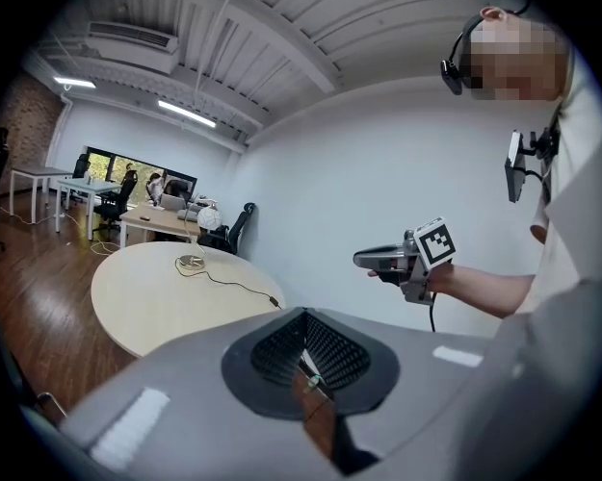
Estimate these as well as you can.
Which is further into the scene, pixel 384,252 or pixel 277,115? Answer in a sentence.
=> Of pixel 384,252 and pixel 277,115, the one sitting further away is pixel 277,115.
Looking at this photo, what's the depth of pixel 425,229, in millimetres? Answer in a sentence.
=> The distance between the camera and pixel 425,229 comes out to 196 millimeters.
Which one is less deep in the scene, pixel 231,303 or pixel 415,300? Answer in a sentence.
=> Measured from the camera, the closer of pixel 231,303 and pixel 415,300 is pixel 415,300.
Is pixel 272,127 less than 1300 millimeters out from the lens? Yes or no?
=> no
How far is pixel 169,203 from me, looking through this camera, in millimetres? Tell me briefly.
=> From the lens, pixel 169,203 is about 1513 millimeters away.
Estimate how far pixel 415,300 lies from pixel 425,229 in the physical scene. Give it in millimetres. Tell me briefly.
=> Straight-line distance, pixel 425,229 to pixel 415,300: 142 millimeters.
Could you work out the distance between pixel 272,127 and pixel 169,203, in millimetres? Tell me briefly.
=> distance from pixel 272,127 to pixel 169,203 is roughly 1978 millimeters
